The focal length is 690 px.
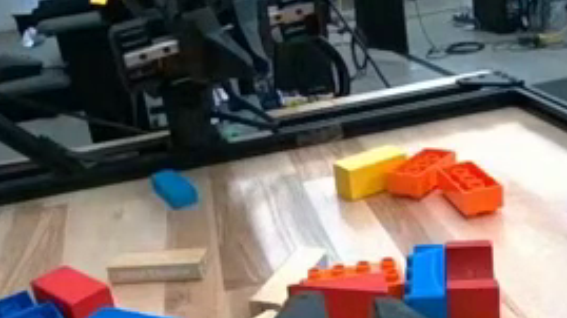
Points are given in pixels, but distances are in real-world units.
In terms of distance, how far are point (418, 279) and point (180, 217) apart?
290 millimetres

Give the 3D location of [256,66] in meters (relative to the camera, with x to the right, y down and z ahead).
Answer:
(-0.021, -0.073, 0.553)

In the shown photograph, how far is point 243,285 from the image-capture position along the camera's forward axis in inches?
19.41

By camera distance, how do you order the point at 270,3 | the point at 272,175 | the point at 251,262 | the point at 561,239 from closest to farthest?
the point at 561,239
the point at 251,262
the point at 270,3
the point at 272,175

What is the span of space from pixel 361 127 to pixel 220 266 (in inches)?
12.42

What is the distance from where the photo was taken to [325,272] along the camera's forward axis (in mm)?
450

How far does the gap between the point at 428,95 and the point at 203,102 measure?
280 mm

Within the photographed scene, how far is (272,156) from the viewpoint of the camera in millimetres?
752

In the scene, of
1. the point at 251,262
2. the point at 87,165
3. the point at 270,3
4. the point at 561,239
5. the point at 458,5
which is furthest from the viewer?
the point at 458,5

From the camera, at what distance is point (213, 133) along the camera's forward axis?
76.4 cm

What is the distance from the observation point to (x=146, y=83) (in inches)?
22.75

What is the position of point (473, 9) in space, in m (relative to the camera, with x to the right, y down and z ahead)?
(1.456, -1.139, 5.329)

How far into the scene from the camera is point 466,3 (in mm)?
5489

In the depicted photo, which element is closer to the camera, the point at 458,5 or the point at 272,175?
the point at 272,175

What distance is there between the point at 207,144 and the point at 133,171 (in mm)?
87

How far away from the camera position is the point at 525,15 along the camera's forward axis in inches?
202.68

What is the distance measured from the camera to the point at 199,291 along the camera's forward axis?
493 millimetres

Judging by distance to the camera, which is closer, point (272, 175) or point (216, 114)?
point (272, 175)

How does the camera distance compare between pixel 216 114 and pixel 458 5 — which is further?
pixel 458 5

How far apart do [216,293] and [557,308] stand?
0.746 feet

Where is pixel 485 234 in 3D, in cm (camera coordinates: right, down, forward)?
(15.2, 5.7, 51.2)

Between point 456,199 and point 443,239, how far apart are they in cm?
5.1

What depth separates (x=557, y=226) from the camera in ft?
1.660
